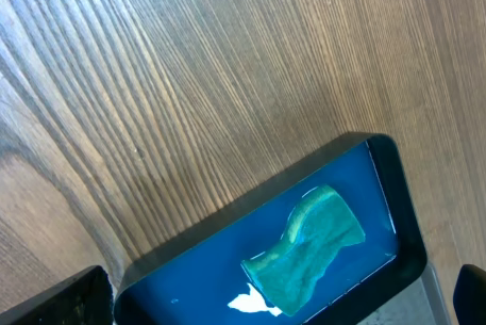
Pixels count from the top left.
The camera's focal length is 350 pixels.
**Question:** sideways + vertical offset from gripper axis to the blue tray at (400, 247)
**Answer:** right: 13.3 cm; down: 18.9 cm

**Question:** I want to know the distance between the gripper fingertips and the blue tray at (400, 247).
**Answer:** 33.3 cm

